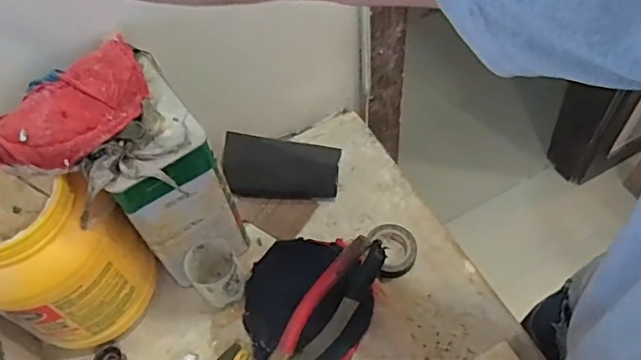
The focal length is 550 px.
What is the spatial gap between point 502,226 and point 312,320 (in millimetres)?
1505

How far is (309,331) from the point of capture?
22.66 inches

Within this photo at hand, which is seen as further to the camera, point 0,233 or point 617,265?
point 0,233

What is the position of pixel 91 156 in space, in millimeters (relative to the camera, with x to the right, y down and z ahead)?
(-214, -22, 513)

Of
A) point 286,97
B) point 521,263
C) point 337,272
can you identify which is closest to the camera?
point 337,272

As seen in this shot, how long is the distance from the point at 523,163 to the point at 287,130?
131.1 centimetres

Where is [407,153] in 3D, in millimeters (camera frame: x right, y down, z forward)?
(310, -95, 1948)

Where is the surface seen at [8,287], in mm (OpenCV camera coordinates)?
(-289, 99, 509)

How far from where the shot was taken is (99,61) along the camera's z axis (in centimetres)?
54.4

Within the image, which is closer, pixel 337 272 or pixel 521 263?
pixel 337 272

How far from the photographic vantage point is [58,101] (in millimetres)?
518

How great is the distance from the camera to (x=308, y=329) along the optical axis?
577mm

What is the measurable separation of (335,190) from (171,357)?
288 mm

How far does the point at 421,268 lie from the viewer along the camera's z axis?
26.57 inches

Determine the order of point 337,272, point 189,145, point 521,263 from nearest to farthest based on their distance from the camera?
point 189,145
point 337,272
point 521,263

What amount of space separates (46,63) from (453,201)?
1648 mm

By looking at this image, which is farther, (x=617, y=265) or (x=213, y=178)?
(x=213, y=178)

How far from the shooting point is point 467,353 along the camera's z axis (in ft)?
2.036

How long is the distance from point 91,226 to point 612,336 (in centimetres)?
45.4

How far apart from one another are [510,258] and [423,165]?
44.6cm

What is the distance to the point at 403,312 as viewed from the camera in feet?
2.137

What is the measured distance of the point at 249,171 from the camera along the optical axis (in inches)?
28.92

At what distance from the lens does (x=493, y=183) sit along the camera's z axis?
198.3 cm
